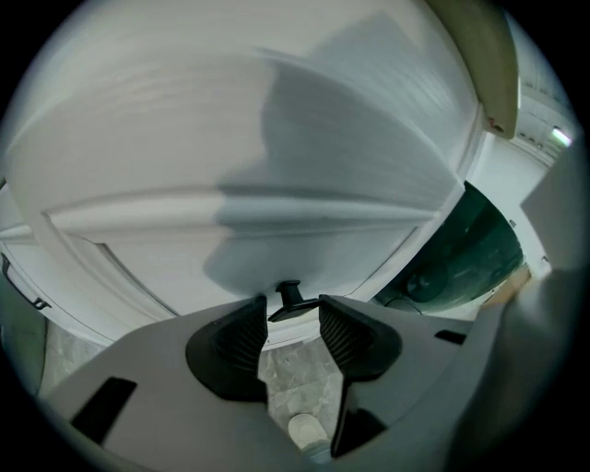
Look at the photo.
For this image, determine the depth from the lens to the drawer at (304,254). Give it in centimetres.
9.0 centimetres.
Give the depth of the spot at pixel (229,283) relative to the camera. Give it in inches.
3.5 inches.
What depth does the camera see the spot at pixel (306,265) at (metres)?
0.097 metres.
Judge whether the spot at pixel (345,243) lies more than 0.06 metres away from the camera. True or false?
True.
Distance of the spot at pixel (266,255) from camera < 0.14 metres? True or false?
True.
